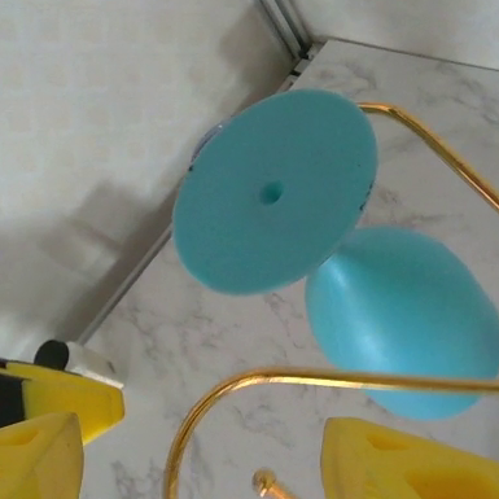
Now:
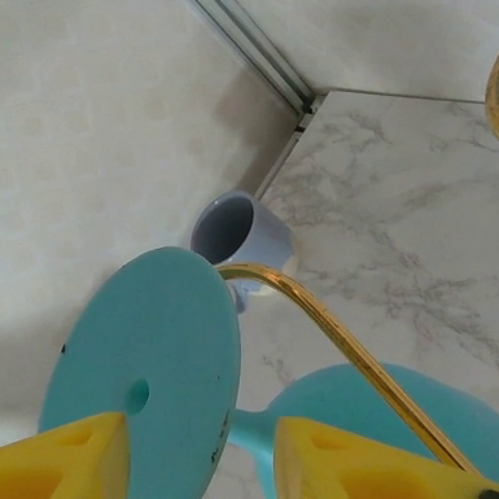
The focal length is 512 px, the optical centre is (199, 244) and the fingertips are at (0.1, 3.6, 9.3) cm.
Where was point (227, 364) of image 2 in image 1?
[367, 156]
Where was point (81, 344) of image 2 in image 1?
[206, 165]
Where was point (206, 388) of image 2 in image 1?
[346, 173]
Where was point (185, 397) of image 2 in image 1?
[325, 182]
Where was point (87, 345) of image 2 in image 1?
[213, 165]
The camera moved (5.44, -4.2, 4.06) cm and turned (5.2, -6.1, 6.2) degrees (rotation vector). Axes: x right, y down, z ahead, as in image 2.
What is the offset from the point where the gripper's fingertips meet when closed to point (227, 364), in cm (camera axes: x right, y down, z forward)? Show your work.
Match in image 1: (367, 156)
Lens distortion: small
With the camera's turn undone = (367, 156) rotated by (-5.2, 6.1, -6.2) degrees = (419, 180)
Shift in x = 419 − 227 = 192 px
Pixels from centre = 419 − 199 = 220 px
Depth = (focal length × move right − pixels from centre × move ahead) / shift = (512 × 5.44 − 220 × 4.06) / 192 = (2785.28 − 893.2) / 192 = 1892.08 / 192 = 9.9 cm
Right of the camera = (x − centre x) × depth / focal length = (227 − 199) × 9.9 / 512 = 0.5 cm
Down from the camera = (y − centre y) × depth / focal length = (364 − 244) × 9.9 / 512 = 2.3 cm
From the fingertips = (right, down, depth) − fingertips = (0.5, 2.3, 9.9) − (0.1, 3.6, 9.3) = (0.4, -1.3, 0.6) cm
Between the fingers? maybe
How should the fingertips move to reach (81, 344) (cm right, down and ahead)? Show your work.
Match in image 1: (206, 165)
Lens distortion: small
With the camera's turn undone = (206, 165) rotated by (-5.2, 6.1, -6.2) degrees = (254, 208)
Shift in x = 254 − 81 = 173 px
Pixels from centre = 254 − 199 = 55 px
Depth = (focal length × move right − pixels from centre × move ahead) / shift = (512 × 5.44 − 55 × 4.06) / 173 = (2785.28 − 223.3) / 173 = 2561.98 / 173 = 14.8 cm
Right of the camera = (x − centre x) × depth / focal length = (81 − 199) × 14.8 / 512 = -3.4 cm
Down from the camera = (y − centre y) × depth / focal length = (344 − 244) × 14.8 / 512 = 2.9 cm
From the fingertips = (right, down, depth) − fingertips = (-3.4, 2.9, 14.8) − (0.1, 3.6, 9.3) = (-3.5, -0.7, 5.5) cm
Between the fingers? no
